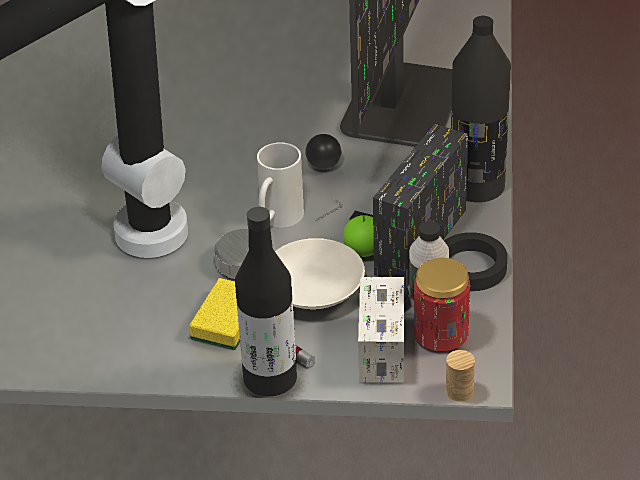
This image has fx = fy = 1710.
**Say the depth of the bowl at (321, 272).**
2.58 m

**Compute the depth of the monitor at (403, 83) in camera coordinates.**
2.90 m

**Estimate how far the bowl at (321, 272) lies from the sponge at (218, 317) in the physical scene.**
0.19 m

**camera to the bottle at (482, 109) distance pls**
2.58 m

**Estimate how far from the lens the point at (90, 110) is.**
2.91 m

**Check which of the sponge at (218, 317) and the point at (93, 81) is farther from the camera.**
The point at (93, 81)

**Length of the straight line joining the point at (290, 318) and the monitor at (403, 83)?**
0.71 m

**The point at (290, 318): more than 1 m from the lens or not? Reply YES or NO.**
YES

